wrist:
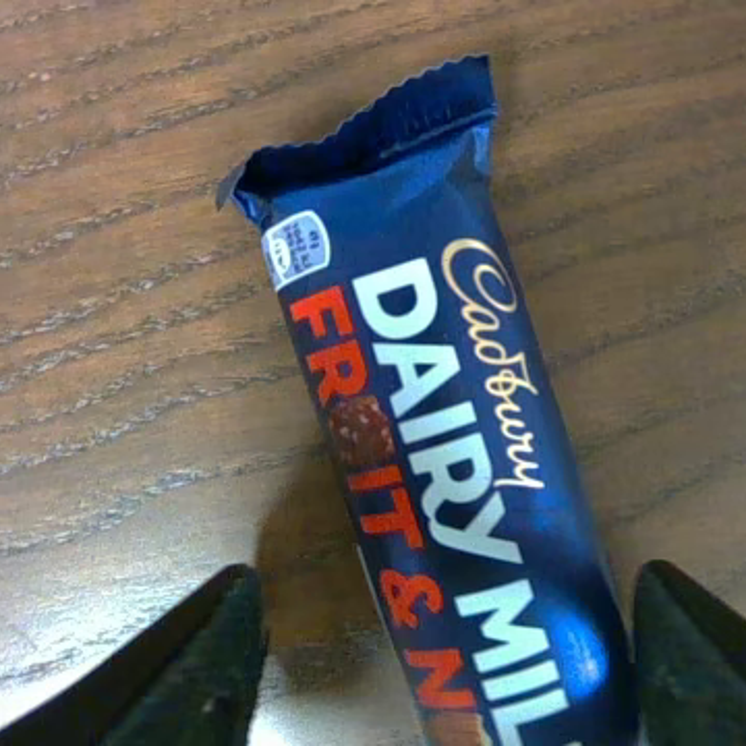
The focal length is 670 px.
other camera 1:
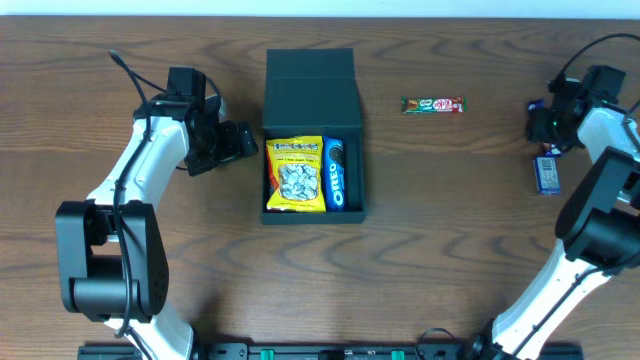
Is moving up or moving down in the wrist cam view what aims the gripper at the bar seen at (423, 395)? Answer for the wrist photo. up
